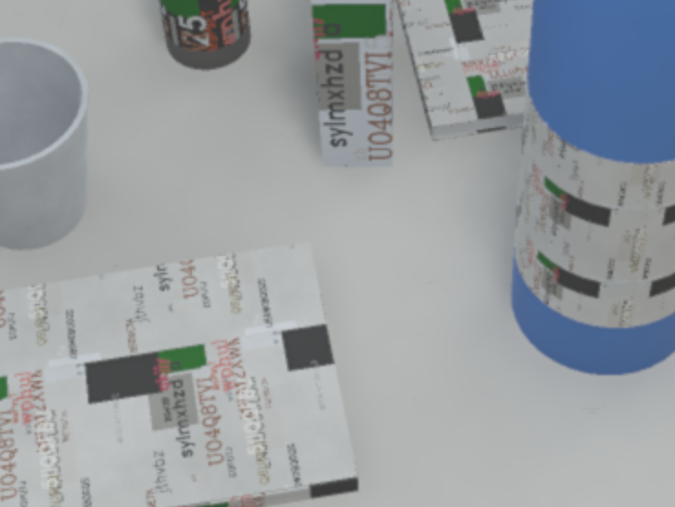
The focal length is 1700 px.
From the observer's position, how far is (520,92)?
2.926 ft

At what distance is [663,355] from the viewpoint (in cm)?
79.9

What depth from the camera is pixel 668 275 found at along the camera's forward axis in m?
0.742

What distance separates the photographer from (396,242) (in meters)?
0.851

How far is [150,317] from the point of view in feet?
2.674

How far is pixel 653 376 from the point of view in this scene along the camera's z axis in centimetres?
79.9

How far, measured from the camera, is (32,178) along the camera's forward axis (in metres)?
0.800
